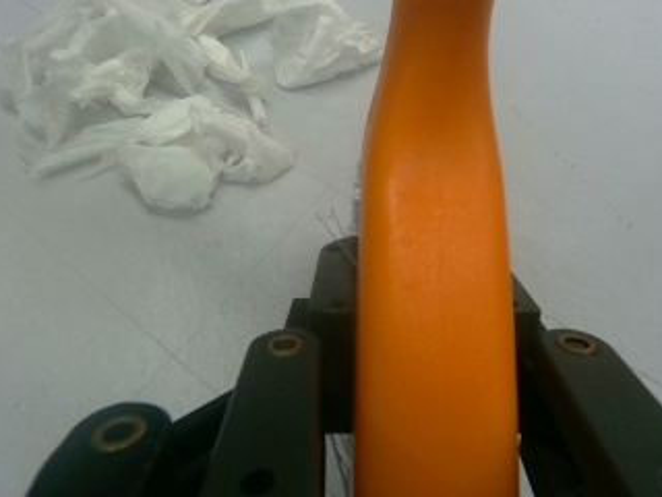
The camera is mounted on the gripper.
Taking point <253, 404> as the closer one, how much farther is point <323, 23>?
(A) 114.2 centimetres
(B) 15.7 centimetres
(C) 58.9 centimetres
(D) 30.4 centimetres
B
Which one is more distant from the lens: point <416, 206> or point <309, 197>?
(A) point <416, 206>
(B) point <309, 197>
B
Where along the depth axis is point <174, 141>, counting from the camera?
(A) 7.4 centimetres
(B) 12.2 centimetres
(C) 20.2 centimetres
C
Please report the distance between the lens and point <32, 469>.
(A) 9.2 centimetres
(B) 25.8 centimetres
(C) 15.4 centimetres
C
Let me know whether point <104, 158> is farther from the camera than 37 centimetres.
(A) No
(B) Yes
A
Distance between point <309, 197> and point <416, 206> please
(A) 12.2 centimetres
(B) 18.5 centimetres
A
Please determine how far apart point <323, 23> and point <32, 469> are.
(A) 35.8 centimetres
(B) 21.4 centimetres
B
